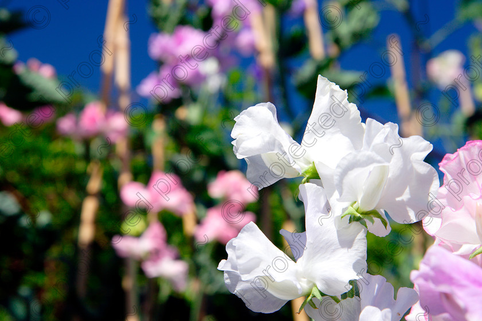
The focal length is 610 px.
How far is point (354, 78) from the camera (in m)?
0.442
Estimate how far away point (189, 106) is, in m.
0.615
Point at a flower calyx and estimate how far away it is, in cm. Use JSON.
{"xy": [363, 215], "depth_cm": 20.3}
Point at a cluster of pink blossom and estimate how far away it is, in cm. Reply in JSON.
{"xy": [154, 255], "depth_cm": 55.2}
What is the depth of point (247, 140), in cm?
21.2
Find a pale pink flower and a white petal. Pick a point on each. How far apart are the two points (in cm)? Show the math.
Pale pink flower: pixel (159, 194), depth ≈ 53.6 cm
White petal: pixel (330, 245), depth ≈ 20.4 cm
Offset across the image ≈ 10.1 cm
Depth offset = 53.6 − 20.4 = 33.2 cm
Total distance = √(offset across the image² + depth offset²) = √(10.1² + 33.2²) = 34.7 cm
